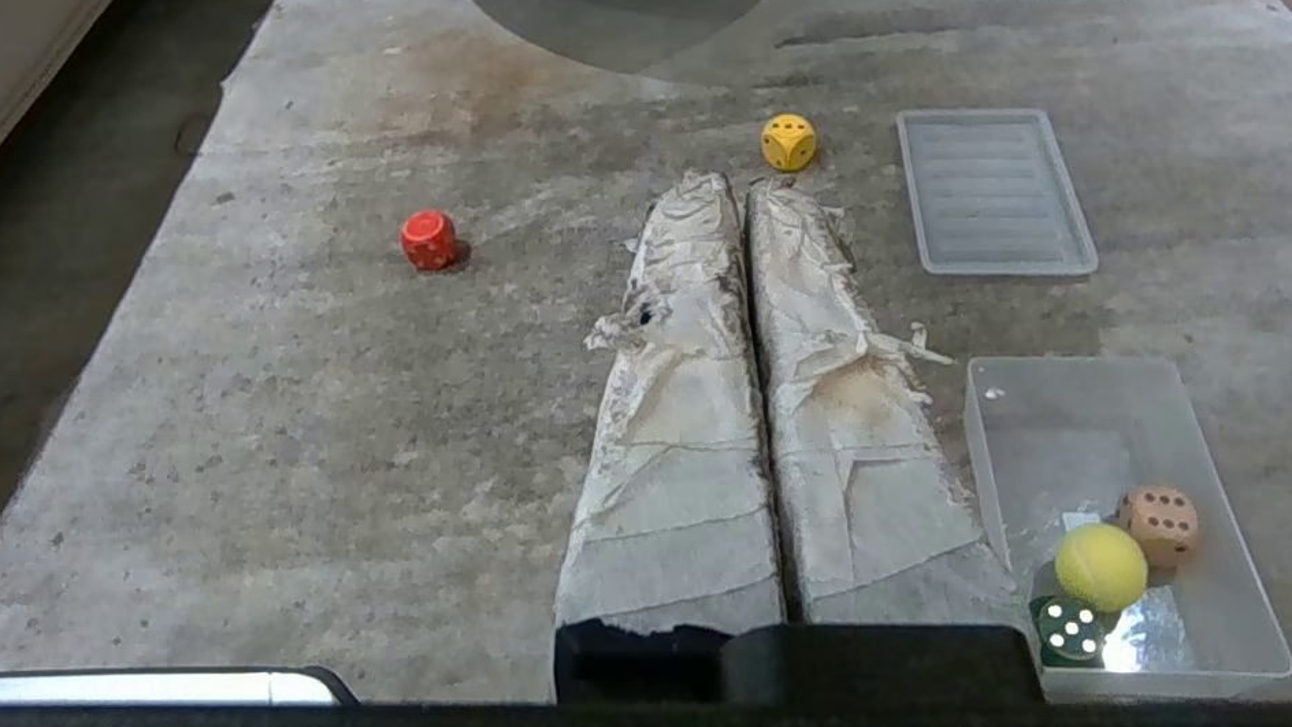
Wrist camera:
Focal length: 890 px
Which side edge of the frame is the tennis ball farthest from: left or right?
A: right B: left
B
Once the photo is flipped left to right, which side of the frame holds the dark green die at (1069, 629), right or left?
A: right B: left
B
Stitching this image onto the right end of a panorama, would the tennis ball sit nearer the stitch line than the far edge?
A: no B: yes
A
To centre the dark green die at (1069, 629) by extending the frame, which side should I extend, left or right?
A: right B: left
A
